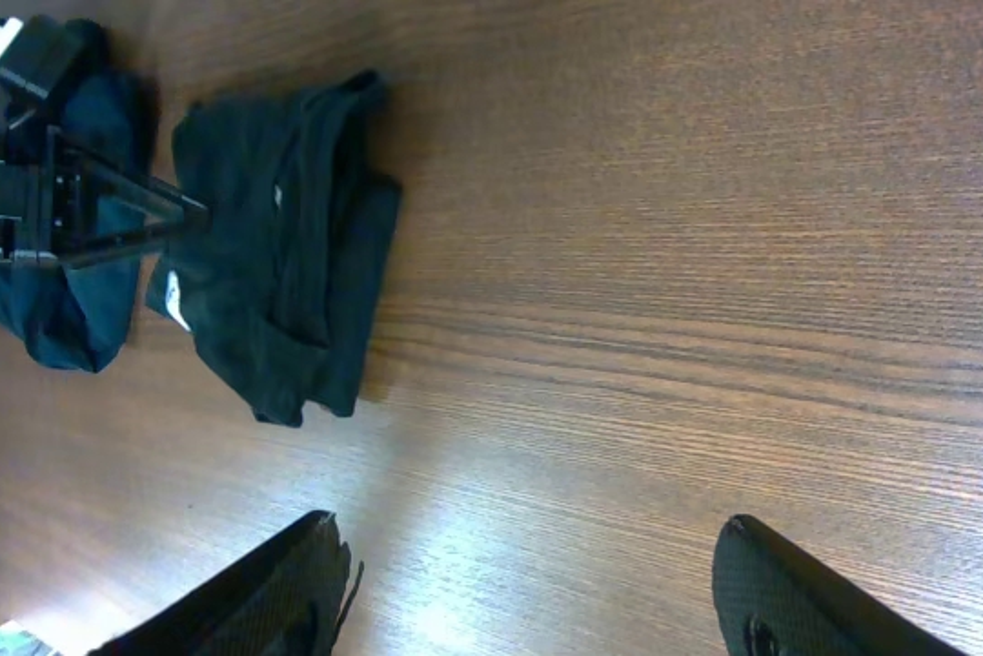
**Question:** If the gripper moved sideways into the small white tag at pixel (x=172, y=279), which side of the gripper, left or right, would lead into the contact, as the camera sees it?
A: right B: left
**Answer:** B

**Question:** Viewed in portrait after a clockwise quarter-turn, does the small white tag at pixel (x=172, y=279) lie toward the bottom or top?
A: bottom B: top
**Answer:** B

